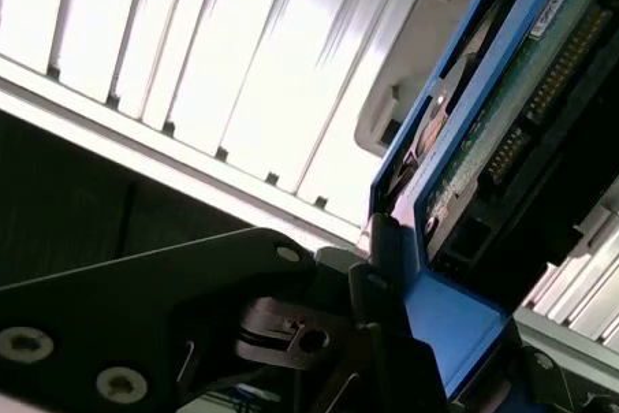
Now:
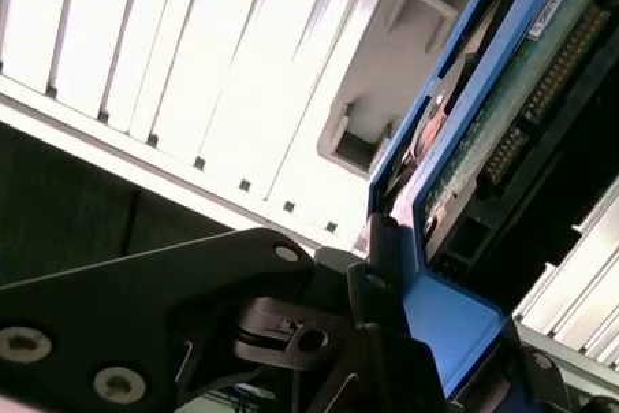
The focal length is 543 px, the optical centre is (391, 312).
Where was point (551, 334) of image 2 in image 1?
[600, 339]
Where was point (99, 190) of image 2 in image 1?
[92, 184]
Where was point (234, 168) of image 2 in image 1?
[261, 160]
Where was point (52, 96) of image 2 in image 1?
[54, 78]
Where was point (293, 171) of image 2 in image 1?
[326, 163]
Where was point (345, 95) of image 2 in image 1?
[388, 77]
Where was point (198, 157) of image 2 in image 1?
[220, 148]
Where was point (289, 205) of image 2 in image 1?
[321, 200]
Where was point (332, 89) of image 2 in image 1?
[372, 72]
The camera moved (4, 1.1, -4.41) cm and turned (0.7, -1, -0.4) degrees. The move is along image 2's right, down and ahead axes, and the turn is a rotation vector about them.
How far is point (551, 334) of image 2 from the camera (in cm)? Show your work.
Same point in image 1: (600, 339)
Lens distortion: small
Without the rotation = (600, 339) rotated by (-0.7, 1, 0.4) degrees = (611, 347)
Shift in x = 611 − 551 = 60 px
Pixels from centre = 611 − 391 = 220 px
Depth = (focal length × move right − pixels from centre × move ahead) / shift = (543 × 4 − 220 × (-4.41)) / 60 = (2172 − (-970.2)) / 60 = 3142.2 / 60 = 52.4 cm
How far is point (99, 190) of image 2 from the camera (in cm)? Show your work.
Same point in image 1: (92, 184)
Lens distortion: small
Without the rotation = (92, 184) rotated by (-0.7, 1, 0.4) degrees = (106, 190)
Shift in x = 106 − 99 = 7 px, too small to triangulate
Depth by eye ≈ 126.0 cm
